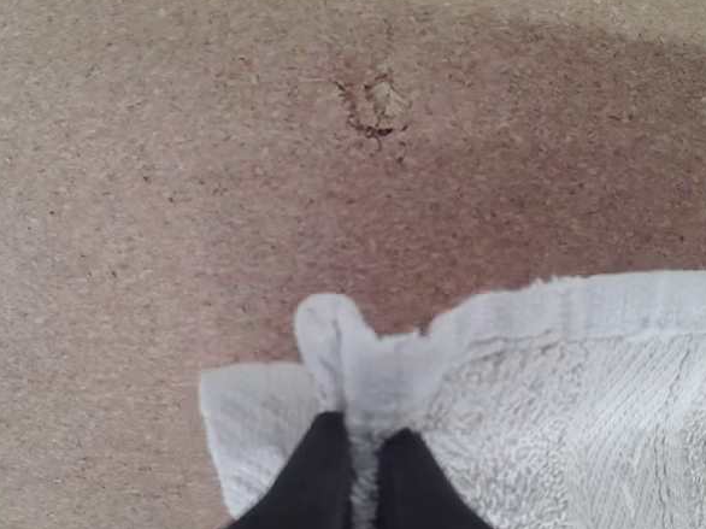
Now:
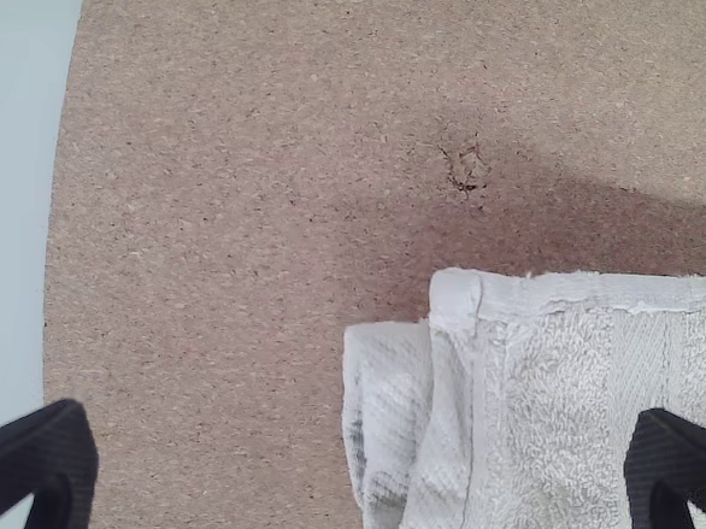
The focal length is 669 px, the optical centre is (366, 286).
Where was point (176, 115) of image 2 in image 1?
[13, 91]
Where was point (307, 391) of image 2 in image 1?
[194, 417]
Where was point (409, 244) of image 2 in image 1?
[302, 219]
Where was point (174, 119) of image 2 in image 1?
[11, 97]
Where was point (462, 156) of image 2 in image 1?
[368, 88]
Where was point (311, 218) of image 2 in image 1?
[171, 197]
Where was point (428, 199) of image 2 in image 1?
[323, 154]
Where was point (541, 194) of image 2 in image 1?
[490, 133]
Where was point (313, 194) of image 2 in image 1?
[171, 165]
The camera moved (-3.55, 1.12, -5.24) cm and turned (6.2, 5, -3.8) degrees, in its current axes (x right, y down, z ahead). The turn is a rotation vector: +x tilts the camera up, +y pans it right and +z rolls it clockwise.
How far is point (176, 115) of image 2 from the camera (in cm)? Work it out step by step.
In image 1: (13, 91)
Lens distortion: too large to triangulate
Estimated depth ~ 17.5 cm
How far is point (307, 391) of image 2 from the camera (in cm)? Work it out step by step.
In image 1: (194, 417)
Lens distortion: too large to triangulate
Estimated depth ~ 18.5 cm
